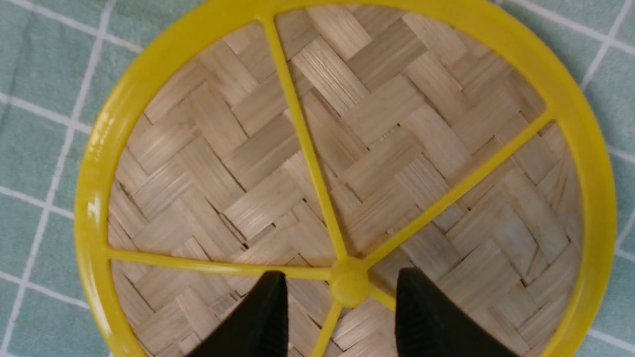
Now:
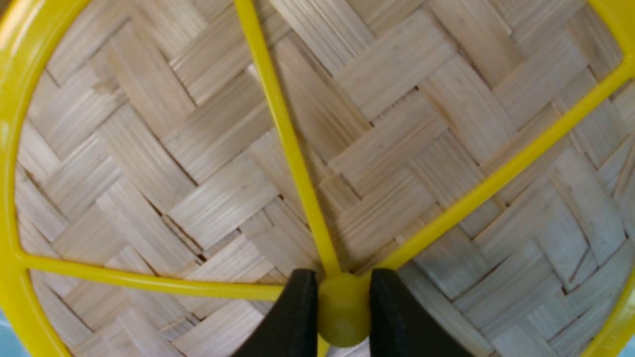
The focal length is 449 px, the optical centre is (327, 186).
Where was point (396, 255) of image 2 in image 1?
moved
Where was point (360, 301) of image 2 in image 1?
moved
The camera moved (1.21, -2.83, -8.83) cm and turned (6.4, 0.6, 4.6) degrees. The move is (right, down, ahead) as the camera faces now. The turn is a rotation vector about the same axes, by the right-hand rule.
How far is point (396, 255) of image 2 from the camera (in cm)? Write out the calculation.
In image 1: it moved, so can't triangulate
Depth by eye ~ 13.1 cm
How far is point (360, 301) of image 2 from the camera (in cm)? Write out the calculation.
In image 1: it moved, so can't triangulate
Depth by eye ~ 11.8 cm
